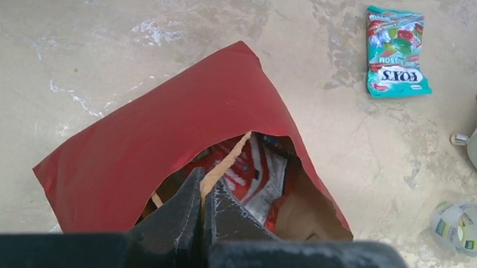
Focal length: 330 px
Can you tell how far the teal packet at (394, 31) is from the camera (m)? It's roughly 0.599 metres from the lens.
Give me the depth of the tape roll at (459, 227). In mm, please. The depth is 590 millimetres.
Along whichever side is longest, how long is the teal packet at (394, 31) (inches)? That's around 6.5 inches.
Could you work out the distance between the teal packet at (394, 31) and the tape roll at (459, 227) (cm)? Best guess: 38.1 centimetres.
